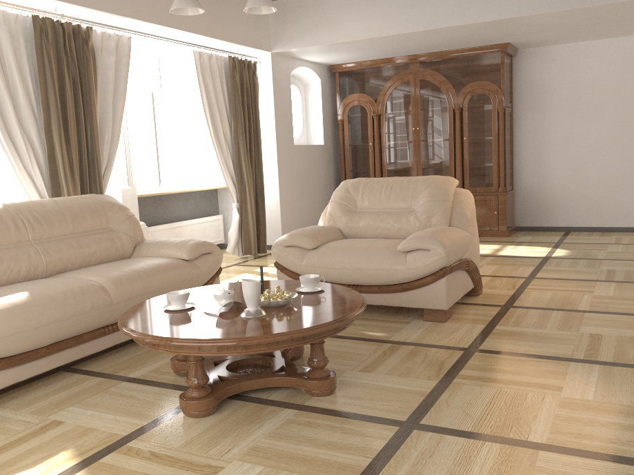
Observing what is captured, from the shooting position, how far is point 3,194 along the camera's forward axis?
5245 millimetres

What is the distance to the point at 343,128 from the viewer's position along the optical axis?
837cm

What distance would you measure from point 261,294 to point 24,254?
60.9 inches

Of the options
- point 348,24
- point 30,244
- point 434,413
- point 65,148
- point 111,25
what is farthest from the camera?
point 348,24

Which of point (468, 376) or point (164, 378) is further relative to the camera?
point (164, 378)

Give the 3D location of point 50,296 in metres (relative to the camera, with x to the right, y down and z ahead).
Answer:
(-1.34, 0.30, 3.10)

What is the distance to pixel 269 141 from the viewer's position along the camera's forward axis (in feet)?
23.6

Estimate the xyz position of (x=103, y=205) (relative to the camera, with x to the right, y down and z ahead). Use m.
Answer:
(-1.46, -0.22, 4.22)

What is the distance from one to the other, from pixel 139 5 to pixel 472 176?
435 centimetres

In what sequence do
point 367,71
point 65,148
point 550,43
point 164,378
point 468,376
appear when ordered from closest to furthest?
1. point 468,376
2. point 164,378
3. point 65,148
4. point 550,43
5. point 367,71

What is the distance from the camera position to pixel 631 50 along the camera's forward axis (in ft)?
23.2

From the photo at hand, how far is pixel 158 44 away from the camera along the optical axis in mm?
6275

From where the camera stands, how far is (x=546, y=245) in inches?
262

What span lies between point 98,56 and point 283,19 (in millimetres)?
2533

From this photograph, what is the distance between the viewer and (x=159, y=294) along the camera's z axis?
12.2 feet

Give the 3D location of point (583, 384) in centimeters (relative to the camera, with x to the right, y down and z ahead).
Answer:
(120, 66, 274)

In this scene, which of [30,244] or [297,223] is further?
[297,223]

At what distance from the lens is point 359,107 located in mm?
8156

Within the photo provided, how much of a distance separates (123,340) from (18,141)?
1871 millimetres

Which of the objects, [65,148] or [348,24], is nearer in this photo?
[65,148]

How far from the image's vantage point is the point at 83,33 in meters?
4.83

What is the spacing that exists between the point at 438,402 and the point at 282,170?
4.99 metres

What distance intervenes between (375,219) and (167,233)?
3010mm
